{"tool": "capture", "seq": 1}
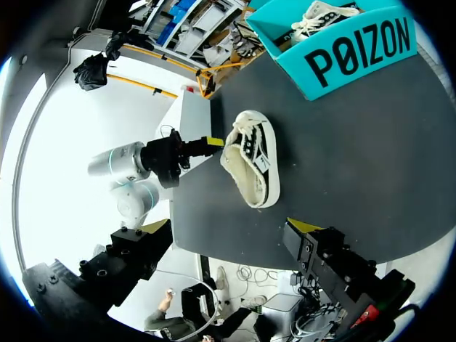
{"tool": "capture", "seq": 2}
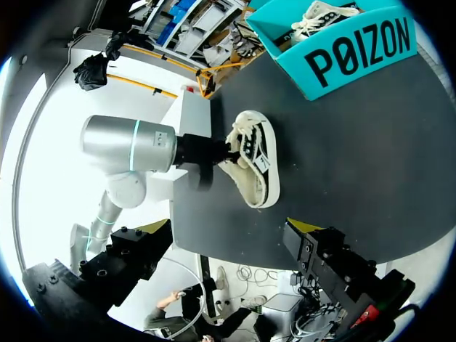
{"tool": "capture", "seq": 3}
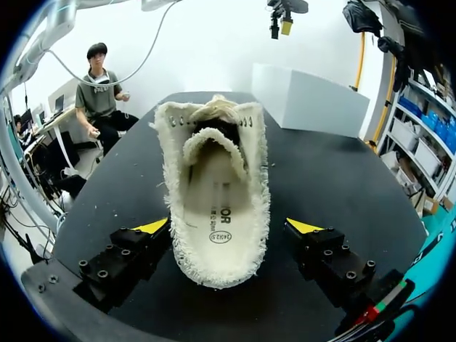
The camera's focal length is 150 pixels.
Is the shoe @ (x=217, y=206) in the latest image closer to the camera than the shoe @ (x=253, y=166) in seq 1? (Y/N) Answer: Y
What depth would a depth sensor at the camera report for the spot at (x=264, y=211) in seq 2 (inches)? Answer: 14.2 in
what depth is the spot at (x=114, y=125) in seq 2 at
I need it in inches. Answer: 7.9 in
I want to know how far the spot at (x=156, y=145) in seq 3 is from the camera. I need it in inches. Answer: 10.0 in
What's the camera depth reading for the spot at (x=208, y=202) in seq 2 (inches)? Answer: 21.5 in
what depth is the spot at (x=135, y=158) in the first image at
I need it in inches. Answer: 11.6 in
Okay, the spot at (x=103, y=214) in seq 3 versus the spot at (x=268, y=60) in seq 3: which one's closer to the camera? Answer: the spot at (x=103, y=214) in seq 3
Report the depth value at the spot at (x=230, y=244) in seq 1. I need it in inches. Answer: 16.9 in
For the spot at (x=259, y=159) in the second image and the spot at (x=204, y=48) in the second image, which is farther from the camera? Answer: the spot at (x=204, y=48) in the second image
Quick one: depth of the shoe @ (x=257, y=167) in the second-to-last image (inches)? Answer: 12.5 in
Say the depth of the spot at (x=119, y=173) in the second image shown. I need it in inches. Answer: 9.5 in
